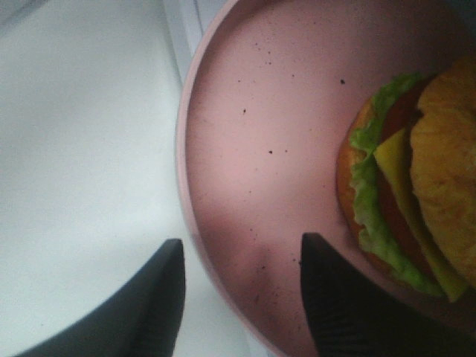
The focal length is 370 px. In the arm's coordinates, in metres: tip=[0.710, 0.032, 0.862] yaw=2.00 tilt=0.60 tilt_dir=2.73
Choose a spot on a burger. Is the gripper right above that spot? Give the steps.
Burger: at (405, 179)
Where the gripper would land: (150, 224)
Error right in the image ~ 0.090 m
Error up in the image ~ 0.027 m
Image right, in the arm's axes = (cos(yaw), sin(yaw)) = (cos(2.00), sin(2.00)) = (-0.416, 0.909)
Image up, in the arm's axes = (-sin(yaw), cos(yaw)) = (-0.909, -0.416)
Move = error right * image right + error up * image up = 0.090 * (-0.416, 0.909) + 0.027 * (-0.909, -0.416) = (-0.062, 0.071) m
Target = tip + move = (0.710, 0.032) + (-0.062, 0.071) = (0.648, 0.103) m
Length of the move = sqrt((-0.062)**2 + 0.071**2) = 0.094 m
Lined up (within 0.02 m)? 0.094 >= 0.02, so no
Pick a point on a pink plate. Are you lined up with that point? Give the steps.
Pink plate: at (260, 111)
Where the gripper would land: (150, 224)
Error right in the image ~ 0.040 m
Error up in the image ~ 0.060 m
Image right, in the arm's axes = (cos(yaw), sin(yaw)) = (cos(2.00), sin(2.00)) = (-0.416, 0.909)
Image up, in the arm's axes = (-sin(yaw), cos(yaw)) = (-0.909, -0.416)
Move = error right * image right + error up * image up = 0.040 * (-0.416, 0.909) + 0.060 * (-0.909, -0.416) = (-0.071, 0.011) m
Target = tip + move = (0.710, 0.032) + (-0.071, 0.011) = (0.639, 0.043) m
Length of the move = sqrt((-0.071)**2 + 0.011**2) = 0.072 m
Lined up (within 0.02 m)? 0.072 >= 0.02, so no
